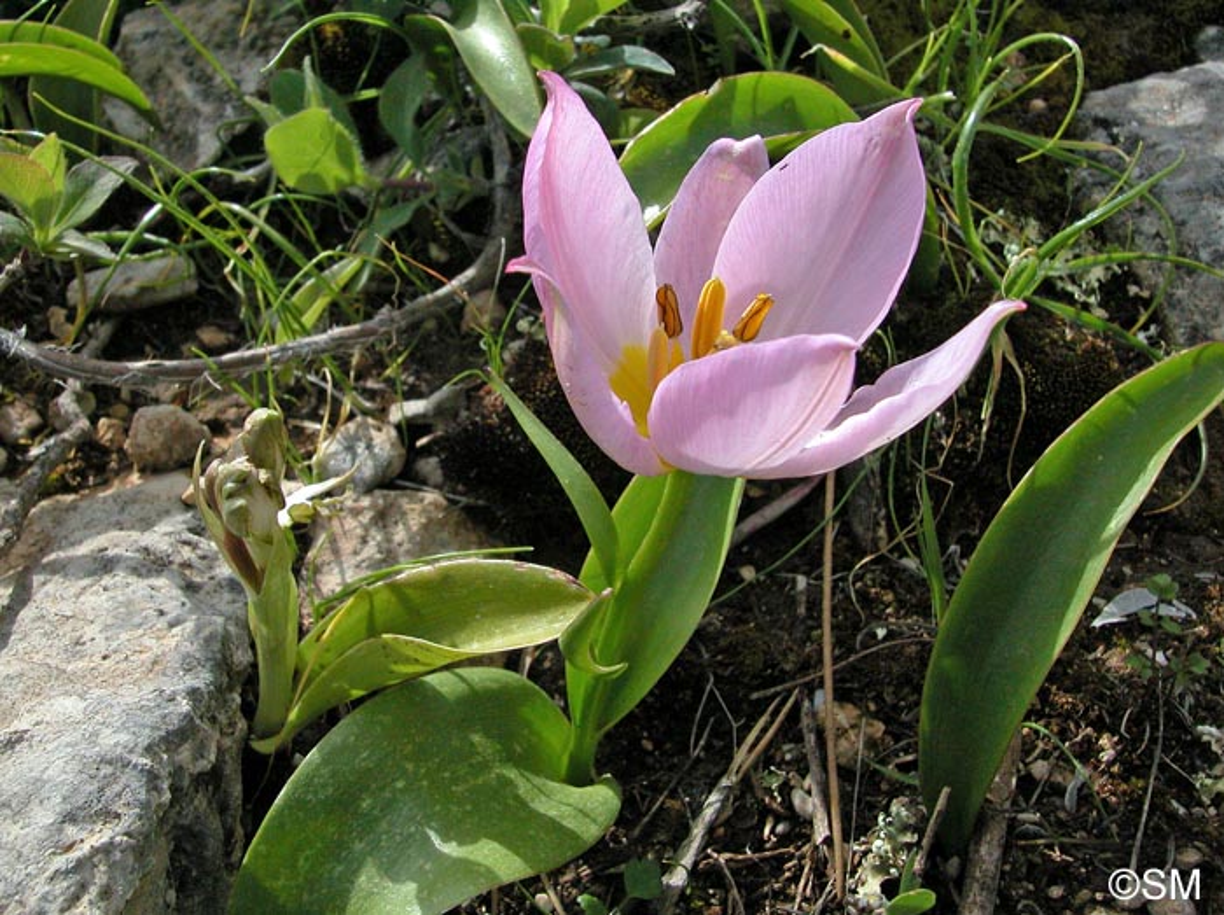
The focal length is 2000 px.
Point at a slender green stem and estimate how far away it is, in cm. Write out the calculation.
Position in the image: (651, 600)
Opposite edges: (567, 779), (707, 478)
Span in the image = √((707 - 567)² + (779 - 478)²) = 332 px
Real span ≈ 4.0 cm
Depth = focal length × real span / span in the image = 2000 × 4.0 / 332 = 24.1 cm
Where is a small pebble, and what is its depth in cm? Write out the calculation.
Position in the image: (362, 454)
Opposite edges: (315, 459), (404, 450)
Span in the image = √((404 - 315)² + (459 - 450)²) = 89 px
Real span ≈ 1.4 cm
Depth = focal length × real span / span in the image = 2000 × 1.4 / 89 = 31.5 cm
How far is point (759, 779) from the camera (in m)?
0.267
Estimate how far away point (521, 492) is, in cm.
29.6
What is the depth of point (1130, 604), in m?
0.275
